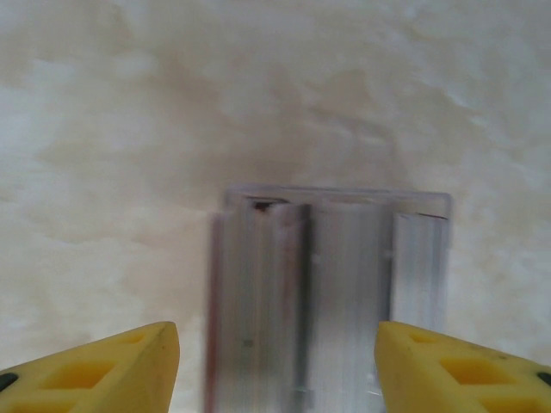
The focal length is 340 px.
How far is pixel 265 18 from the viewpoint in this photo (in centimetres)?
17.0

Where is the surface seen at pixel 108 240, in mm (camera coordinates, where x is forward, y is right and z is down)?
(156, -78, 14)

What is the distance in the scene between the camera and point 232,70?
6.56 inches

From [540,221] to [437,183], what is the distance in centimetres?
8.2

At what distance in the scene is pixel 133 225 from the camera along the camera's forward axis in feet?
0.519

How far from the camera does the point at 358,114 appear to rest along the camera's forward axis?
0.184 meters

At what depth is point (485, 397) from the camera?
0.057 meters

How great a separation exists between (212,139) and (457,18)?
16.2 cm

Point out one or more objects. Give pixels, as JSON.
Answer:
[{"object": "clear plastic three-slot stand", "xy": [327, 275]}]

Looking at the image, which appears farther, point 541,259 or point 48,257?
point 541,259

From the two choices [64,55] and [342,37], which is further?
[342,37]

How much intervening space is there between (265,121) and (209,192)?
4.5 cm

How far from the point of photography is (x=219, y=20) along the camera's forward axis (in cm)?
16.4

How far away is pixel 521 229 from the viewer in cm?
21.3

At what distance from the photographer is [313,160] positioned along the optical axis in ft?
0.586

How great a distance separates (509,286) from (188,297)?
0.197 metres

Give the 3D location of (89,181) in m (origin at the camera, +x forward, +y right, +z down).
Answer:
(0.153, -0.084, -0.013)

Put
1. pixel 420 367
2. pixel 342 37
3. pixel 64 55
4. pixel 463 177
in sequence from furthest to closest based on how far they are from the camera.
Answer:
pixel 463 177, pixel 342 37, pixel 64 55, pixel 420 367
